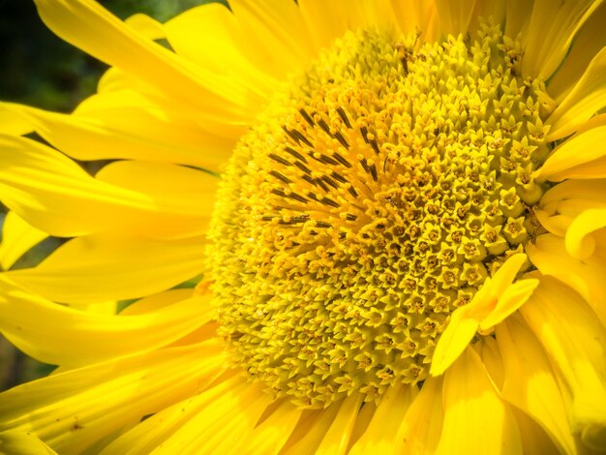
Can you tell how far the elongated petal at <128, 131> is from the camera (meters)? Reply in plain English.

Along the camera's viewing axis, the elongated petal at <128, 131> is 0.30 m out.

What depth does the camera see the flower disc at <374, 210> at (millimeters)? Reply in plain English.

The z-distance from the camera to the flower disc at <374, 210> is 256 mm.

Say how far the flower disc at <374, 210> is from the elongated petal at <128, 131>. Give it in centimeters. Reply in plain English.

The straight-line distance between the flower disc at <374, 210> and the elongated petal at <128, 131> is 8 cm.

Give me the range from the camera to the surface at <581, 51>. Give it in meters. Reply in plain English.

The surface at <581, 51> lies at roughly 0.25 m from the camera.

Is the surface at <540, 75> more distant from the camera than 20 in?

no

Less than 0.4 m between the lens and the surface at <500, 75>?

yes

